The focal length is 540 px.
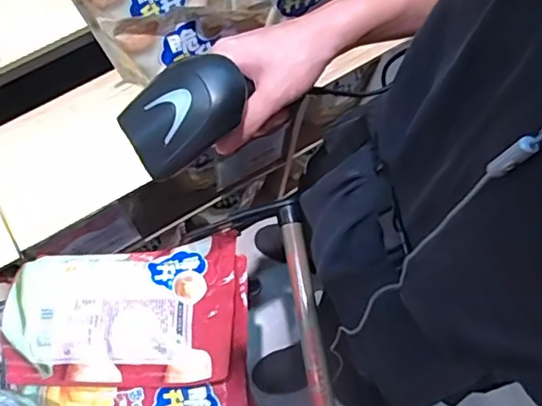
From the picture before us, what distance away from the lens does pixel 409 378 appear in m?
0.520

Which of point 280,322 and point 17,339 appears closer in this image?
point 17,339

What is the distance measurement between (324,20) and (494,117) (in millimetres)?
195

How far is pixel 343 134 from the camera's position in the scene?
0.604 metres

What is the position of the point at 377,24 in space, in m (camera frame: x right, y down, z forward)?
(0.086, -0.146, 0.444)

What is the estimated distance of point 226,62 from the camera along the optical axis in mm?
411

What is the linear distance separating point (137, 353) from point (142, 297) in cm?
6.8

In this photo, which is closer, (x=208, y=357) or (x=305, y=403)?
(x=208, y=357)

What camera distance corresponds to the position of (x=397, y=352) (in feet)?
1.634

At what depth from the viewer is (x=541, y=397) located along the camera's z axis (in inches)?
13.44

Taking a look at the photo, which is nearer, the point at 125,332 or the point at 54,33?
the point at 125,332

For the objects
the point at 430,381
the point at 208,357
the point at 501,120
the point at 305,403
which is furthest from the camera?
the point at 305,403

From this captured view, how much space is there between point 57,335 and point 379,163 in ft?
1.361

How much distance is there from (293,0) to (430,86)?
40.8cm

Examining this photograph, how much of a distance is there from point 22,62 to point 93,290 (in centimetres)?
35.0

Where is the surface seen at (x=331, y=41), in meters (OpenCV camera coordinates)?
(0.048, -0.128, 0.431)

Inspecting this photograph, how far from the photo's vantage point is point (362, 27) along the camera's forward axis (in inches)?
17.31

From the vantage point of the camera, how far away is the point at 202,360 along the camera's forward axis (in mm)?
607

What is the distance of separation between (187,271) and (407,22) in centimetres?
38.1

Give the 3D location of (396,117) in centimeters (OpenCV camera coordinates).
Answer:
(9.8, -6.7, 42.8)

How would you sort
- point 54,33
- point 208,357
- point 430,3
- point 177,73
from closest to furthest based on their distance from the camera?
point 177,73 → point 430,3 → point 208,357 → point 54,33

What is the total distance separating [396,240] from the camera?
460 mm

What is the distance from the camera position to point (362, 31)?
441mm
